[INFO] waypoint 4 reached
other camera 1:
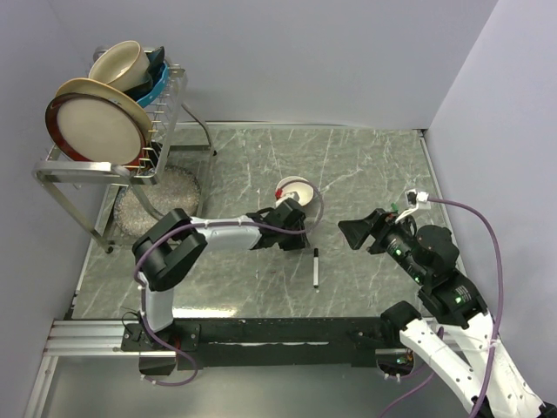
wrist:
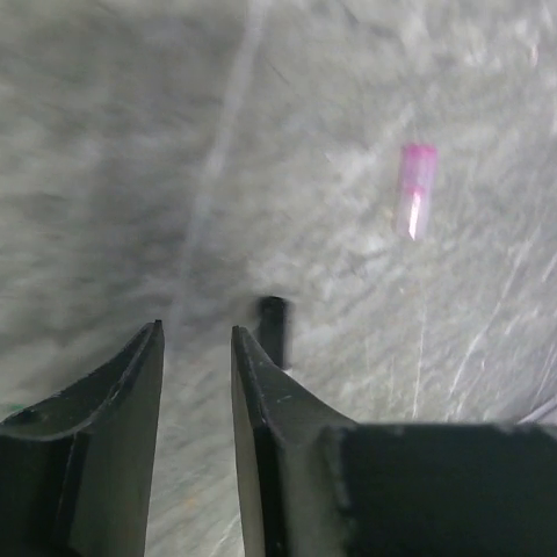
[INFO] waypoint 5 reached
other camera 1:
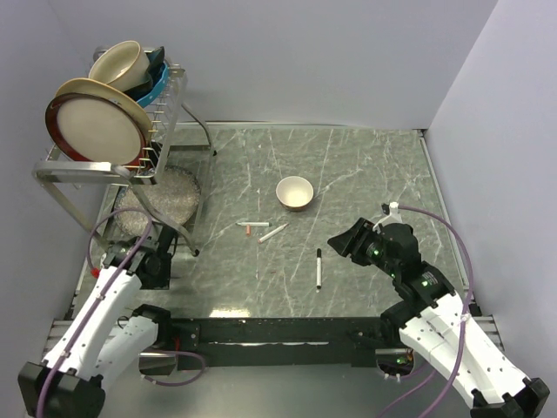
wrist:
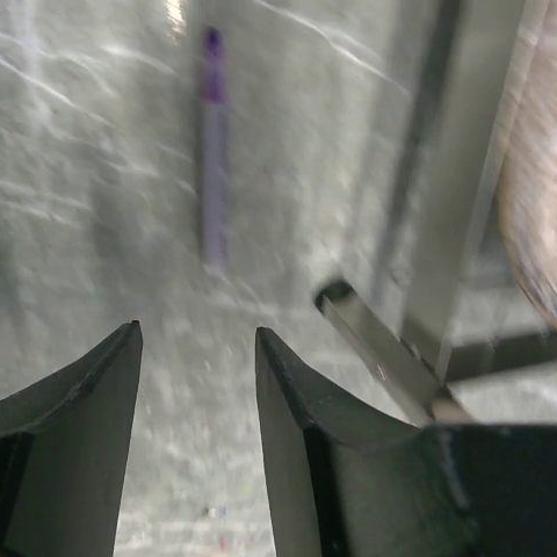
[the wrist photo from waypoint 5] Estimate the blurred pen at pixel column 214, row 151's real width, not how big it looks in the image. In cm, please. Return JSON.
{"answer_cm": 1.3}
